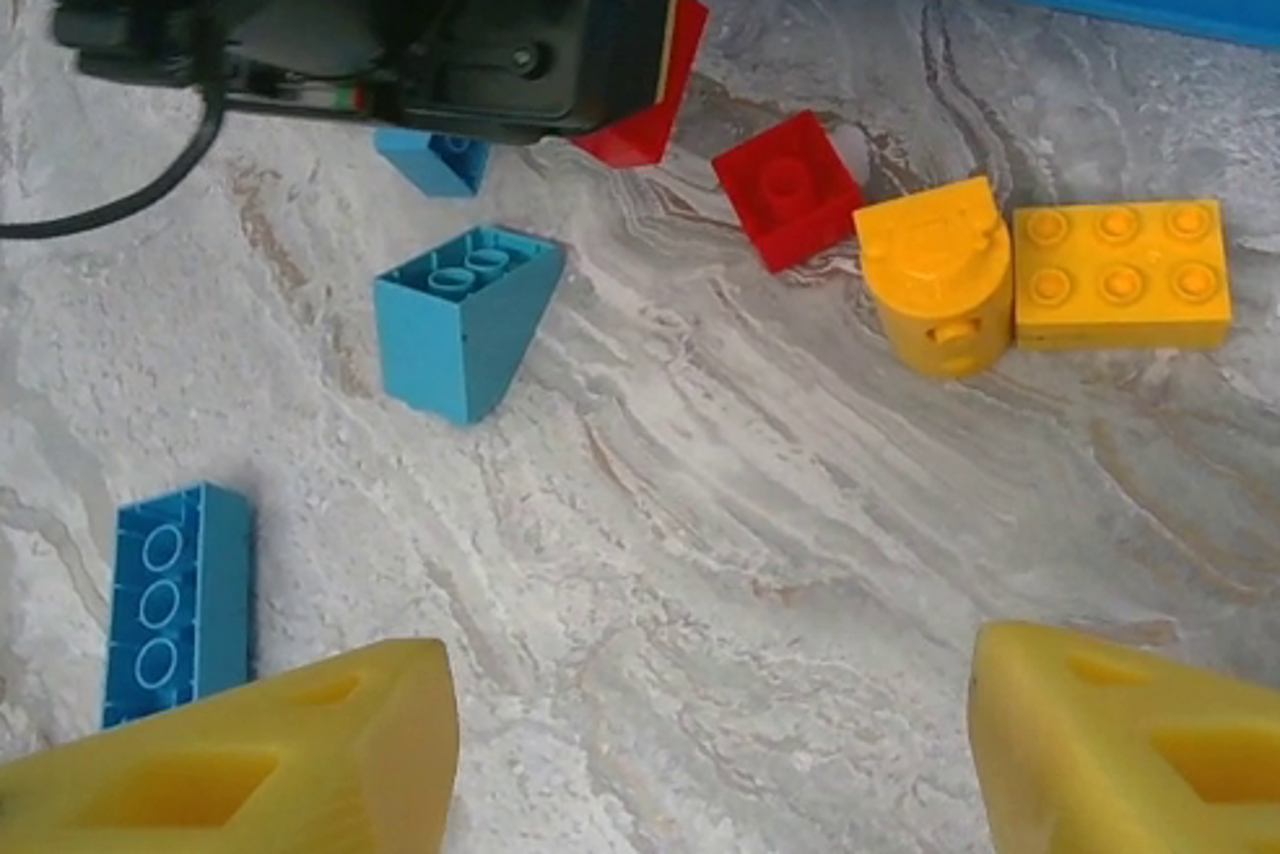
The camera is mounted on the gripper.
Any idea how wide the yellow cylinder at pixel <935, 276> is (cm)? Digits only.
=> 3.1
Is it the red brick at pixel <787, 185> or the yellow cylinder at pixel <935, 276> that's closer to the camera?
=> yellow cylinder
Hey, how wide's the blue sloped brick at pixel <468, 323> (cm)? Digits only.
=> 4.6
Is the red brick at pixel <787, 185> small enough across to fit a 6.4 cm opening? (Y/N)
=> Y
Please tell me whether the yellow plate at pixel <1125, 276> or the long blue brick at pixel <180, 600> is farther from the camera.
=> long blue brick
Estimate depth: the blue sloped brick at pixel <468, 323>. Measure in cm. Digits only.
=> 27.7
